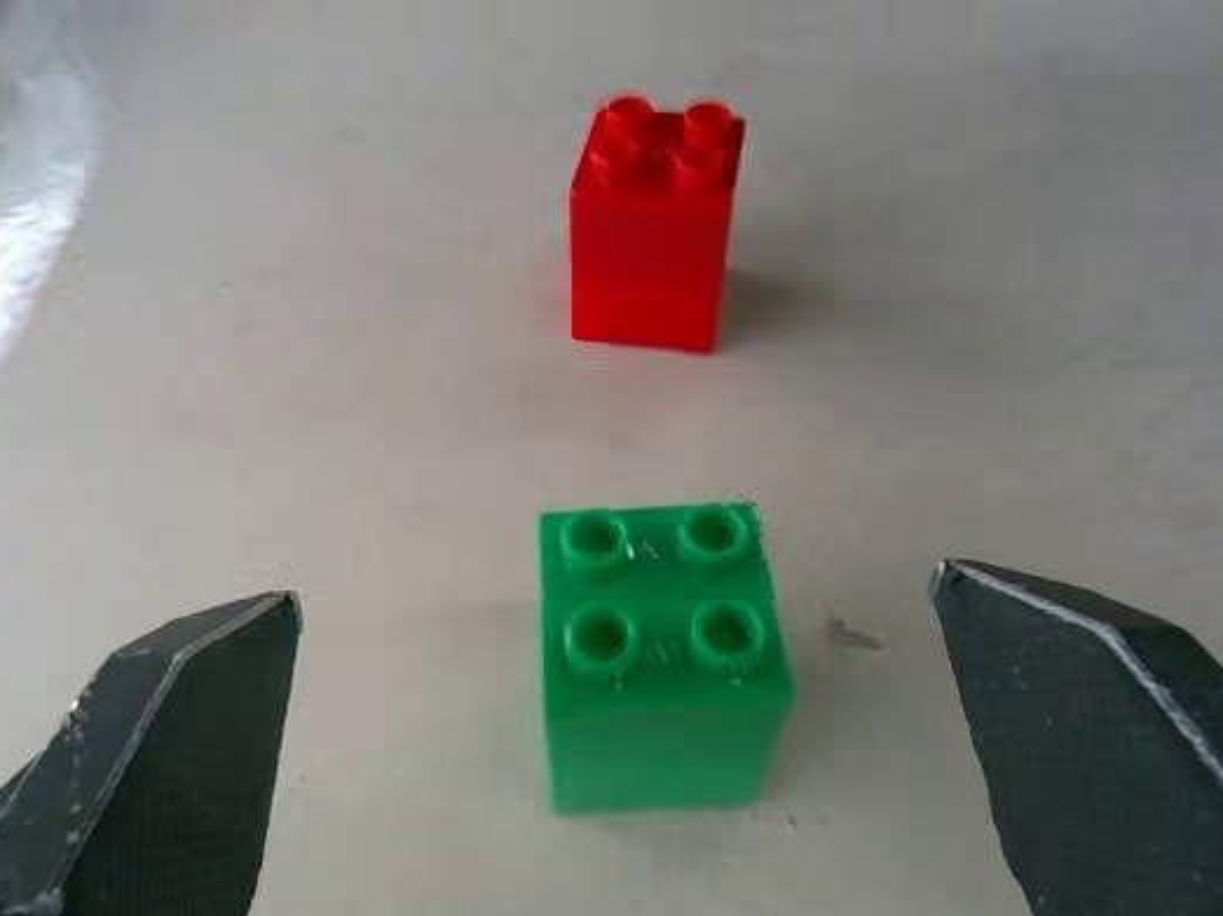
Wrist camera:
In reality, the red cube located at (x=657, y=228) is 3.0 centimeters wide.
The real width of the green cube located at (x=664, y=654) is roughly 3.0 centimeters.
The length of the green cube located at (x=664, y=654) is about 4.3 centimeters.
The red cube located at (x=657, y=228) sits 17.1 centimeters from the camera.
